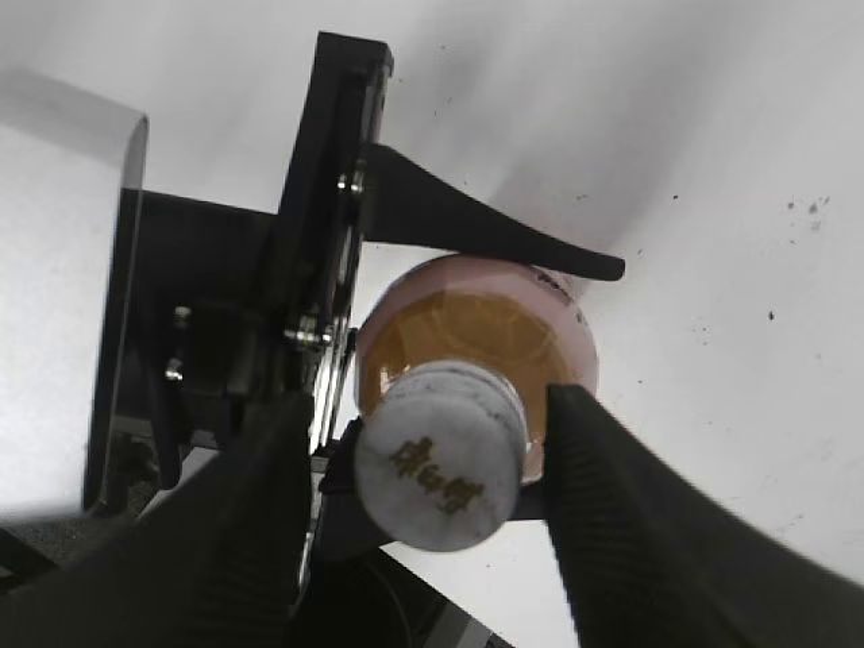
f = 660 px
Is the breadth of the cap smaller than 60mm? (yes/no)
Yes
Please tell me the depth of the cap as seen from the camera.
Approximately 106mm
